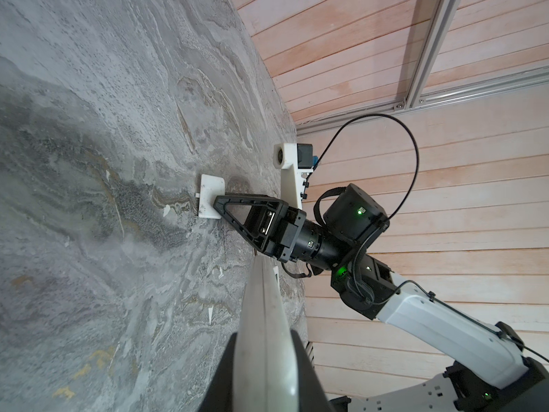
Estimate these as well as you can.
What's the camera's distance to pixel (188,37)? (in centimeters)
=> Its depth is about 28.5 cm.
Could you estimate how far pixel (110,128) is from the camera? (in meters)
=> Maybe 0.177 m.
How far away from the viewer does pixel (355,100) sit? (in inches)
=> Estimated at 31.2 in.
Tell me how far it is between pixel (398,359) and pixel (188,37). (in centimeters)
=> Around 92.0 cm.
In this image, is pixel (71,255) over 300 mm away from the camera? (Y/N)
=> N
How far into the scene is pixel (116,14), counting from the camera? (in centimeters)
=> Roughly 19.2 cm.
